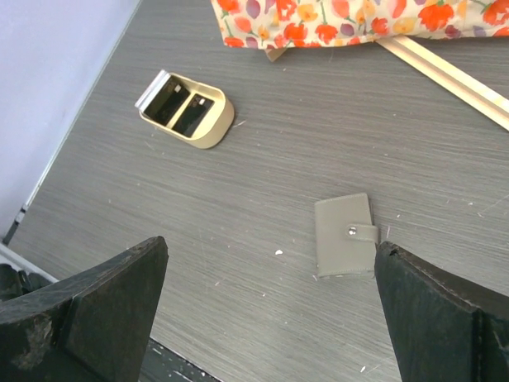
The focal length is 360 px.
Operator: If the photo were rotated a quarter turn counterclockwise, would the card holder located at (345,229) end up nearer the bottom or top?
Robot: top
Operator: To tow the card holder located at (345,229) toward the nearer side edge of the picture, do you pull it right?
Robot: yes
